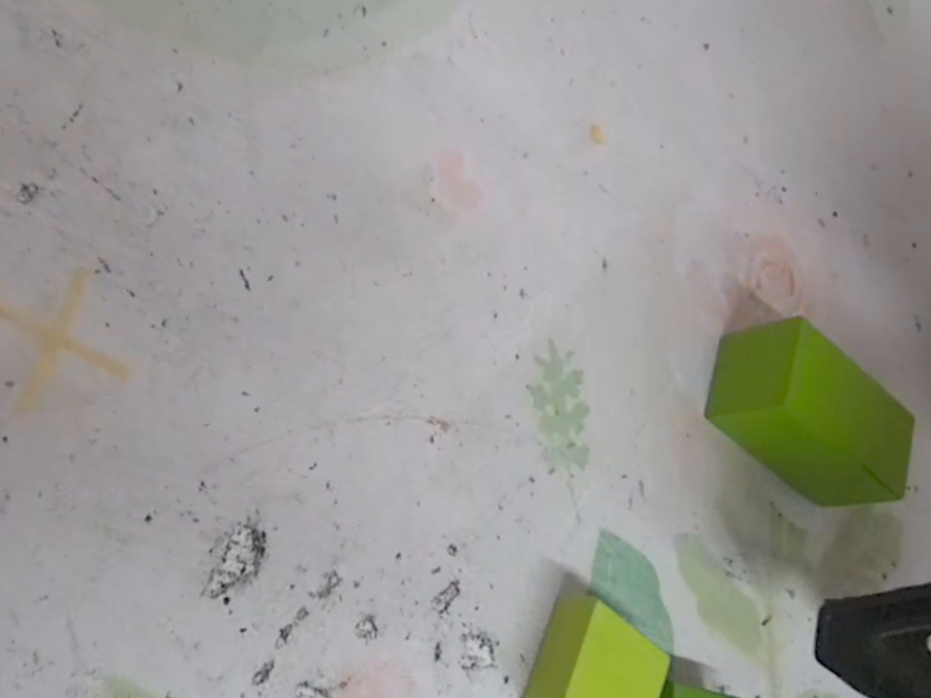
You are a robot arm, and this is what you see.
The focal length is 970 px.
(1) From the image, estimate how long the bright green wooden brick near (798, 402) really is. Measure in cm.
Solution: ~7.1 centimeters
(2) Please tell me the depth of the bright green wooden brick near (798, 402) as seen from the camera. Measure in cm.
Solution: ~28.2 centimeters
